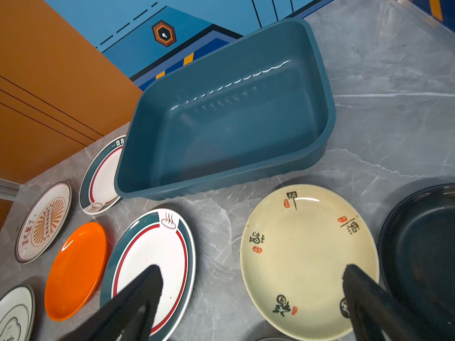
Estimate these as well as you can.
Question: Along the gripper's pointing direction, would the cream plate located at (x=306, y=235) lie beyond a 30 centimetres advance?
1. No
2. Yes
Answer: 1.

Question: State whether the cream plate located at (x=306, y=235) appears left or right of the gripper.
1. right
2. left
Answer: 1.

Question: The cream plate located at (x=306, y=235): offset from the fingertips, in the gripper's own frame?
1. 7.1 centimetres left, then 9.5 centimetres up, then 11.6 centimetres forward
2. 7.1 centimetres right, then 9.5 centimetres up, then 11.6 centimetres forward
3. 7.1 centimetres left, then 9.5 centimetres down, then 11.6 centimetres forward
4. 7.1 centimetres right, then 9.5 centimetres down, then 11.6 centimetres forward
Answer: 4.

